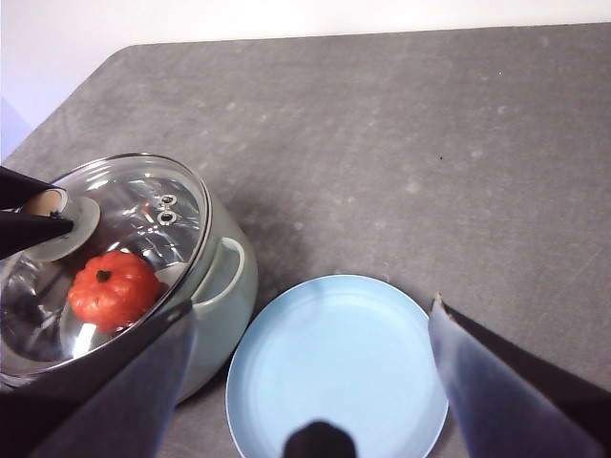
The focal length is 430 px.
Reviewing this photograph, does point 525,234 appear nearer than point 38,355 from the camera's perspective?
No

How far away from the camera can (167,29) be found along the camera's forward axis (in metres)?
0.917

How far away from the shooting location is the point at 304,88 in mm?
701

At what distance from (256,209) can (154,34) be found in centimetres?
61.3

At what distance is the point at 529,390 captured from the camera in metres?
0.082

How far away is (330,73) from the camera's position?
705mm

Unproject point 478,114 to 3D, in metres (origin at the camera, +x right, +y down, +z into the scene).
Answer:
(0.213, -0.145, 0.555)

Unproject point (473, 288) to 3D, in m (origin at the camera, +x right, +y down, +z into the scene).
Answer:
(0.154, 0.059, 0.416)

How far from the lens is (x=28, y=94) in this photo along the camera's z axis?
1.252 metres

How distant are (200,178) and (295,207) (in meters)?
0.163

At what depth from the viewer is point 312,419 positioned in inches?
14.98

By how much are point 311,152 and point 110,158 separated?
0.258 metres

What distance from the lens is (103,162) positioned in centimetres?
46.2

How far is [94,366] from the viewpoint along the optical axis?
3.38 inches

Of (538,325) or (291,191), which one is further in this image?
(291,191)

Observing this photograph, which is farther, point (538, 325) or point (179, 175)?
point (179, 175)

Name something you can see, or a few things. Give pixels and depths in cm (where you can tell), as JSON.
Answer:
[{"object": "pumpkin", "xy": [115, 289], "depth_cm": 40.1}, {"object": "glass lid", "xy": [106, 259]}, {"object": "blue plate", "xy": [336, 366], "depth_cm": 40.3}]

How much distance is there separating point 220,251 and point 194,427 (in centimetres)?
17.5
